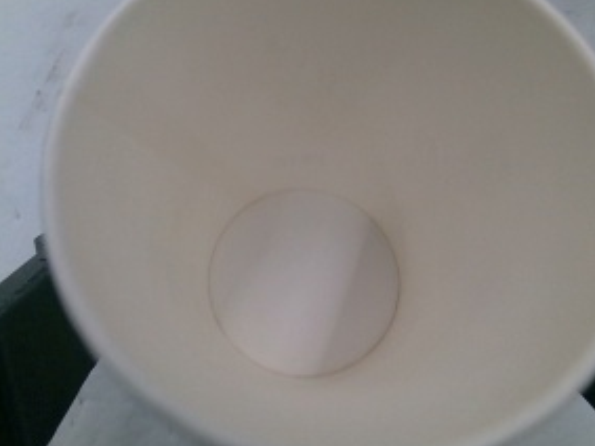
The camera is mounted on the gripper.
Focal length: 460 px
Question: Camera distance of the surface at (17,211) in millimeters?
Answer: 134 mm

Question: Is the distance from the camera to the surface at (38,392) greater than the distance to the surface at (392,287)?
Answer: no

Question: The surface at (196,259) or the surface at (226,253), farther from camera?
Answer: the surface at (226,253)

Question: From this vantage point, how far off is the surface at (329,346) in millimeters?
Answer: 126 mm

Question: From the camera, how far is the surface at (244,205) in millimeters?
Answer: 136 mm

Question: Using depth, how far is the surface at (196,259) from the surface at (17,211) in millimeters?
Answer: 68 mm

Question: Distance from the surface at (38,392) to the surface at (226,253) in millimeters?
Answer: 70 mm

